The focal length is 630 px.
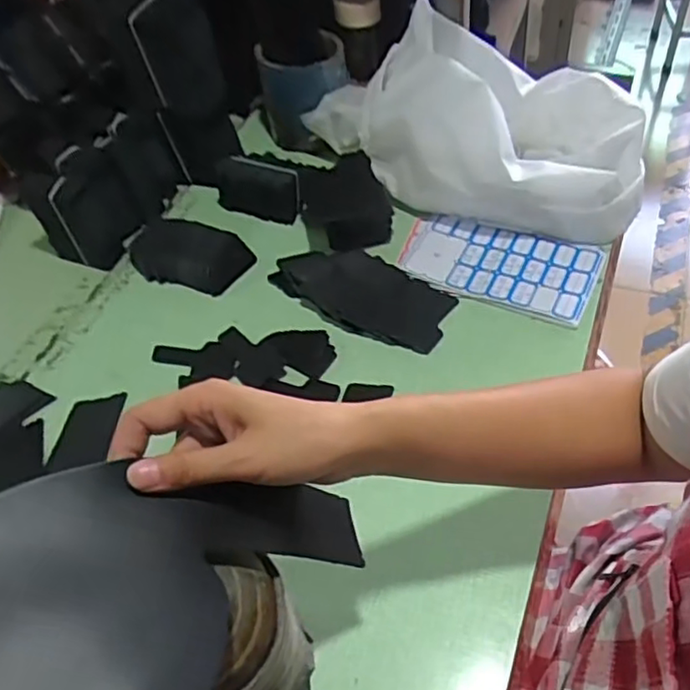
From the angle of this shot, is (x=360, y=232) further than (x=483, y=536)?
Yes

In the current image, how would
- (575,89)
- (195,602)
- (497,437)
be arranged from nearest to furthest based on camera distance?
1. (195,602)
2. (497,437)
3. (575,89)

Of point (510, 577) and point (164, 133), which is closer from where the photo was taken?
point (510, 577)

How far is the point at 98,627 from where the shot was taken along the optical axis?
30.1 centimetres

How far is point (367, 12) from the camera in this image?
2.837 ft

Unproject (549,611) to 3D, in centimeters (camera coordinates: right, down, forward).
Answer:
(16.7, 21.9, 47.2)

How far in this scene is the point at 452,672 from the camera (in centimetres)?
43.3

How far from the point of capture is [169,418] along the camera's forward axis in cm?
35.9

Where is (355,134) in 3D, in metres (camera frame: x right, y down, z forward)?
(0.021, -0.248, 0.830)

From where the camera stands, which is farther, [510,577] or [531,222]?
[531,222]

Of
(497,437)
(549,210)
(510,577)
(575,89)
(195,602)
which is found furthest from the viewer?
(575,89)

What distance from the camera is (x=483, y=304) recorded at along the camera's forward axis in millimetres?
680

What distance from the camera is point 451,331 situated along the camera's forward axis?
26.02 inches

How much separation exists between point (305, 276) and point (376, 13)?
1.225ft

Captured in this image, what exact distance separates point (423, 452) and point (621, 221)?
1.564ft

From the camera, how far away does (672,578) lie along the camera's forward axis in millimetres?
243

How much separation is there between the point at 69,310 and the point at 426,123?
0.43m

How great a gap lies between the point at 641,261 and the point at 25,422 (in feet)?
5.81

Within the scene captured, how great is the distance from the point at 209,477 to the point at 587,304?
47.1 cm

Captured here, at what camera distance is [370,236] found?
74.4 cm

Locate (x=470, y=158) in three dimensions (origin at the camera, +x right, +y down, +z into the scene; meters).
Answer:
(0.136, -0.191, 0.691)

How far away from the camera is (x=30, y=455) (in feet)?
2.04

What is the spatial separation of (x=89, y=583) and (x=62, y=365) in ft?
1.36
